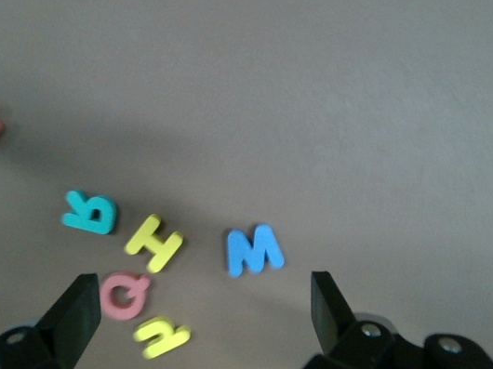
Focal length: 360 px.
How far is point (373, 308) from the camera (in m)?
0.257
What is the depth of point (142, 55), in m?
0.257
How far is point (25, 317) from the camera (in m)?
0.269
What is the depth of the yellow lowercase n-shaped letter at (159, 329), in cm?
25.3
